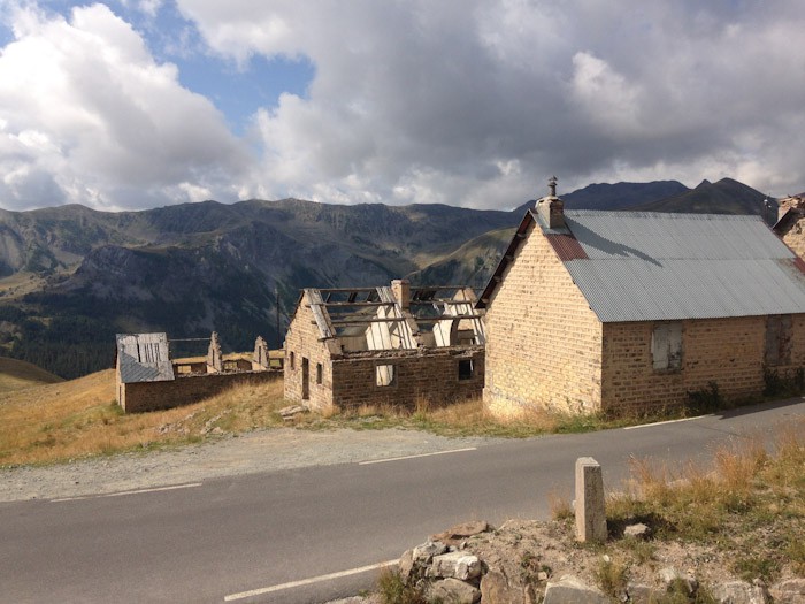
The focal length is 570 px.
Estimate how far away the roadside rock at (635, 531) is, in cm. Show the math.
Edge pixels: (623, 530), (650, 530)
Real size ≈ 34.3 cm
Size in pixels = 650 − 623 = 27 px
Distance = focal length × real size / size in pixels = 570 × 34.3 / 27 = 724.1 cm
